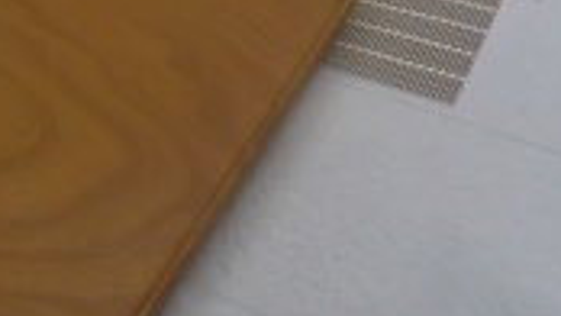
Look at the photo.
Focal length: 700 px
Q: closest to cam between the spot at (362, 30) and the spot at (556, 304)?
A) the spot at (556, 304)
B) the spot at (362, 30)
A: A
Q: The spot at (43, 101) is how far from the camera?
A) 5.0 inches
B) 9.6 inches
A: B
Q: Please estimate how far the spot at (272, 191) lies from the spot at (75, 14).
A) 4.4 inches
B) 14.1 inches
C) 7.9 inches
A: A
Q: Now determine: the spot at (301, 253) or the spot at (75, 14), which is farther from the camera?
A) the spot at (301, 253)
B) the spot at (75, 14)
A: B
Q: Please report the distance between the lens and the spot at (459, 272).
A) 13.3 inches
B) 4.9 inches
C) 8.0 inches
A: C
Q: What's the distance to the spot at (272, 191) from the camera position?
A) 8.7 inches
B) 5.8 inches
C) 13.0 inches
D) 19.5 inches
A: A
